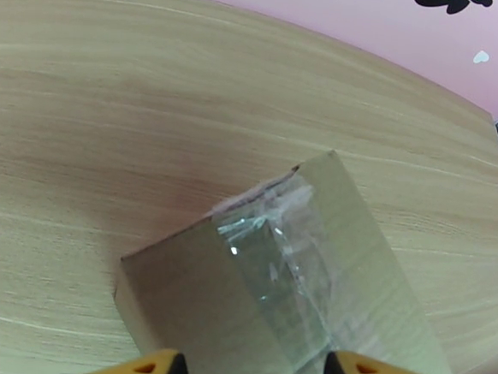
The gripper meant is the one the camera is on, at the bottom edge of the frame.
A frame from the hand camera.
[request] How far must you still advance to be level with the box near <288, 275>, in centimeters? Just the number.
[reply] 6.7
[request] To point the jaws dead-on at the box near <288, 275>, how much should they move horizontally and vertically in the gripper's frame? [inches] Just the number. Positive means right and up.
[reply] (+0.6, -1.0)
